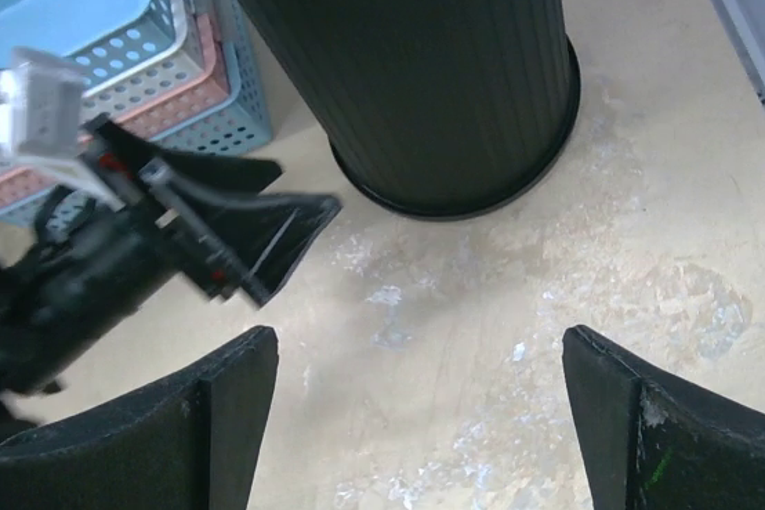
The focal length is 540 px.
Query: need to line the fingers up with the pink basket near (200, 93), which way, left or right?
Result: Left
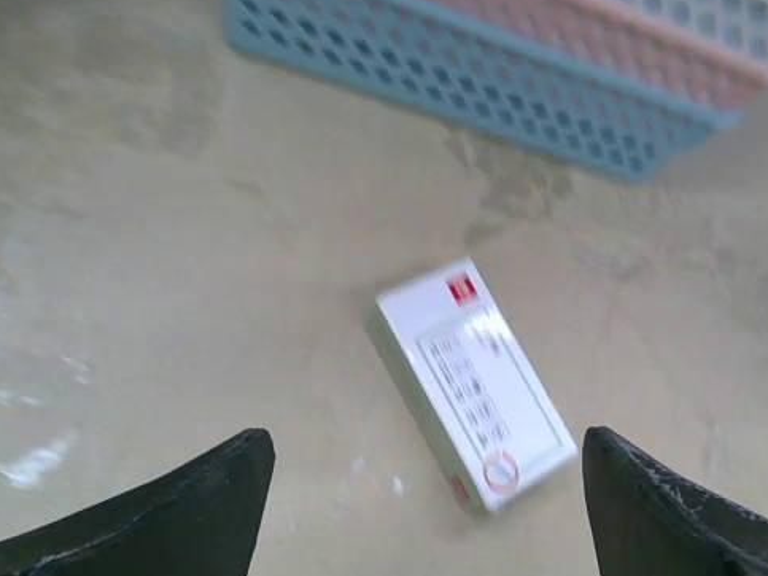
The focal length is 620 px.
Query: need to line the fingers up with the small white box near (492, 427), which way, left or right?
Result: Right
